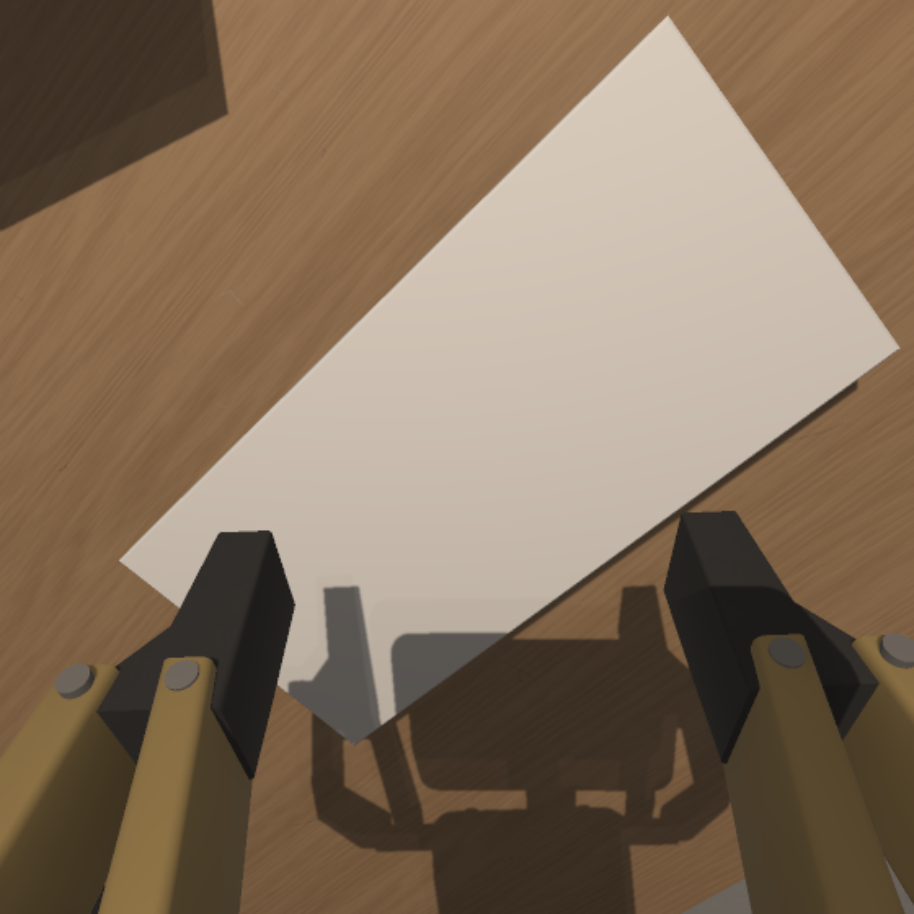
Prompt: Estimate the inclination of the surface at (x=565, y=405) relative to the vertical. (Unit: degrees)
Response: 90

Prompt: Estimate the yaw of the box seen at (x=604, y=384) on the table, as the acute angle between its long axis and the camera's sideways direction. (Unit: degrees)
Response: 43

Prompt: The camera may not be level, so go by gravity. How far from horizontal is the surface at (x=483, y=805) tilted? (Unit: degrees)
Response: 0

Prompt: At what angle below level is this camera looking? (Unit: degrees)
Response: 68

